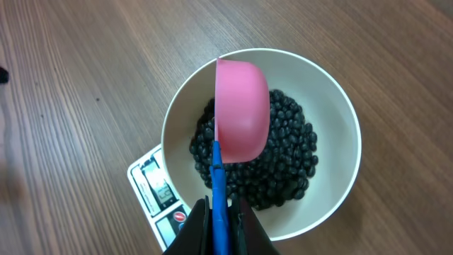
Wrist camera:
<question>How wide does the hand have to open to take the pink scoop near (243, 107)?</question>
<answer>about 1.3 in</answer>
